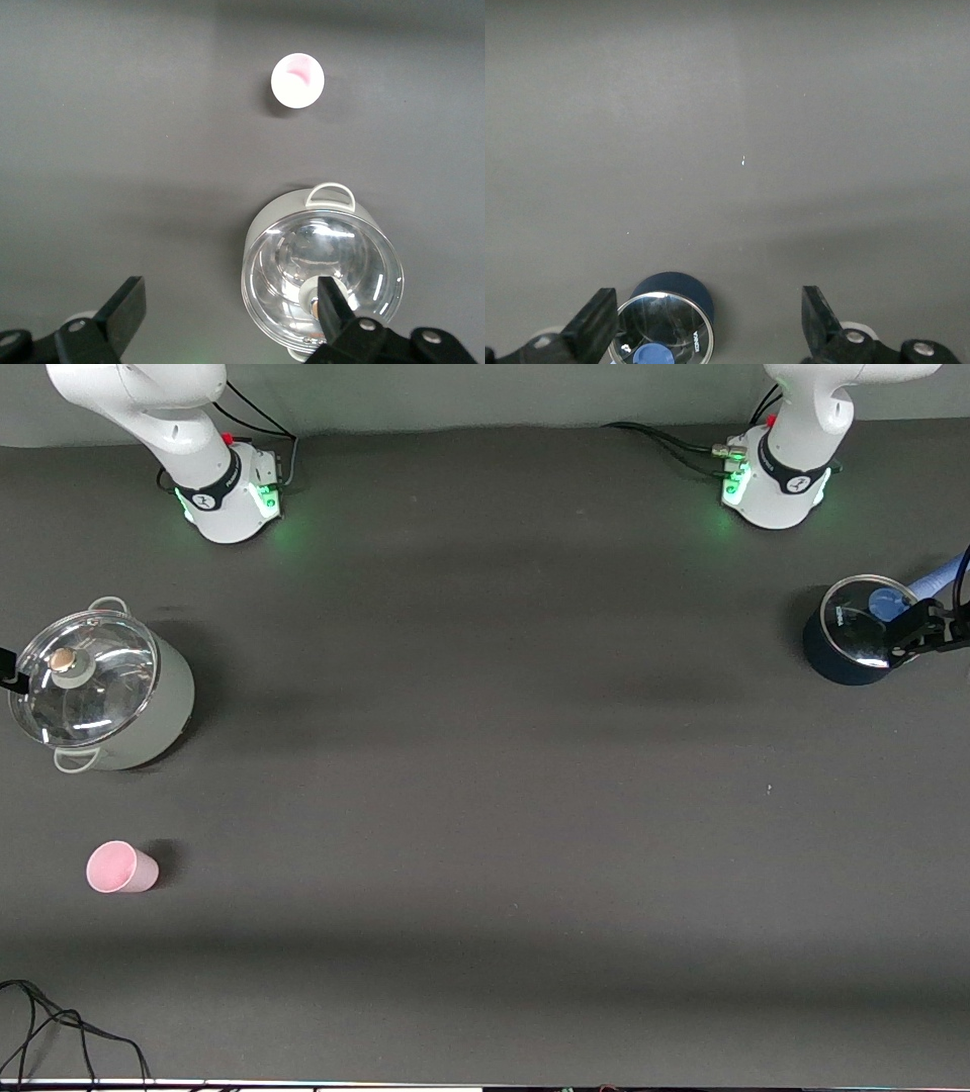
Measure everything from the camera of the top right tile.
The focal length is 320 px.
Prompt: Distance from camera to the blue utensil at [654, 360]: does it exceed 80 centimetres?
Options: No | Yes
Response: No

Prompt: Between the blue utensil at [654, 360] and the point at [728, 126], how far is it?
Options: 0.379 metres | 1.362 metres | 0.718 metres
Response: 0.379 metres

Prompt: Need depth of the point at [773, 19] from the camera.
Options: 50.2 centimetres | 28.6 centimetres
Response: 50.2 centimetres

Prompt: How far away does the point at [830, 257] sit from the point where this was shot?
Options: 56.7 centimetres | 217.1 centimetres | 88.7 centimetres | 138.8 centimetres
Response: 56.7 centimetres

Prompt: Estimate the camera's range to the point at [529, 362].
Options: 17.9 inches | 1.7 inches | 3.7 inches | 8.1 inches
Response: 3.7 inches

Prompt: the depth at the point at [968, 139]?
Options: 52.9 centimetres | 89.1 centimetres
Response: 52.9 centimetres

